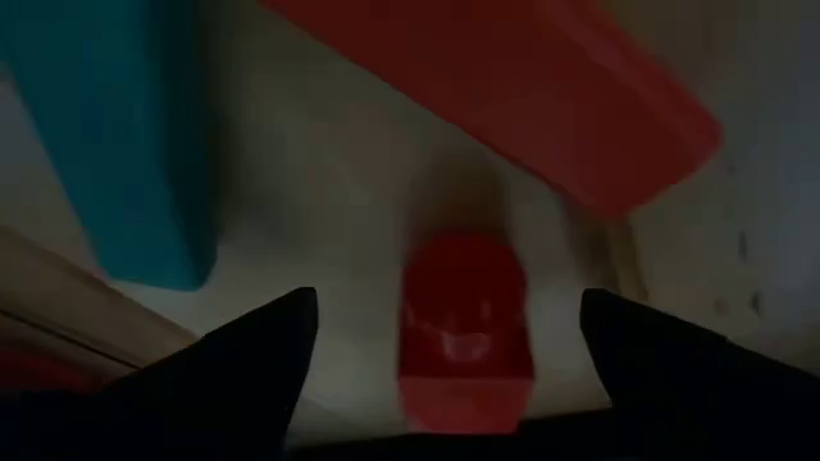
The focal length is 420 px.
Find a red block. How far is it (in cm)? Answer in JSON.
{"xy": [465, 359], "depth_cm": 9.2}
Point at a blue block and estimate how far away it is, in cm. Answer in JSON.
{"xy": [100, 55], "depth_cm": 5.8}
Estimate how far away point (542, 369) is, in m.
0.160
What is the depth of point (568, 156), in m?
0.072
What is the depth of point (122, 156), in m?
0.071
